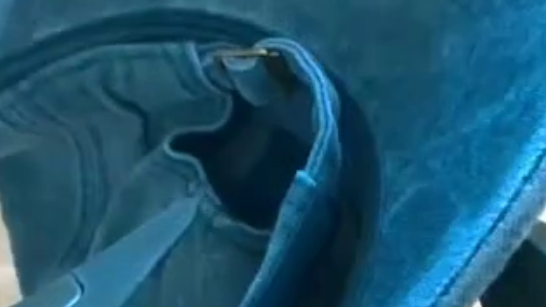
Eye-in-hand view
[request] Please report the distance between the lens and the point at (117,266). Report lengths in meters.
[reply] 0.078
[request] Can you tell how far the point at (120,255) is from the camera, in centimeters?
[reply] 8.1
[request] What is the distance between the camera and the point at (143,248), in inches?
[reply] 3.3
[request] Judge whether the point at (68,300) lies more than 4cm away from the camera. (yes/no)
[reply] Yes
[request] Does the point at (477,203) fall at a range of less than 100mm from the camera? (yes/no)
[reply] Yes
